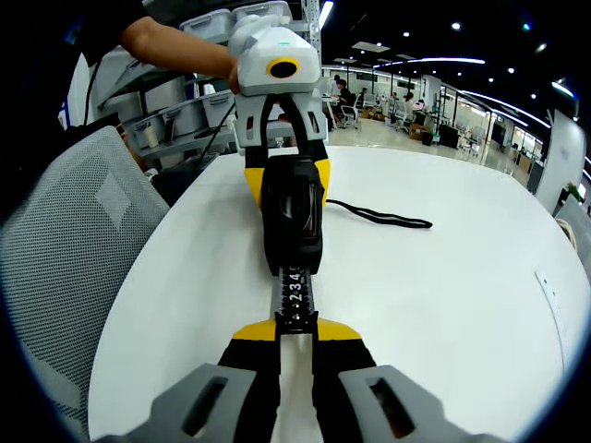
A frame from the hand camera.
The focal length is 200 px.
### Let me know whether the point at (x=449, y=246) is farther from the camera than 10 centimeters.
yes

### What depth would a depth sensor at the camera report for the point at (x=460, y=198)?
26.8 centimeters

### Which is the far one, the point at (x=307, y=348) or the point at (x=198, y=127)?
the point at (x=198, y=127)

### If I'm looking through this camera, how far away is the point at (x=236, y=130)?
17.4 centimeters

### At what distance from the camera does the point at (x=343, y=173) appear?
33.4 centimeters

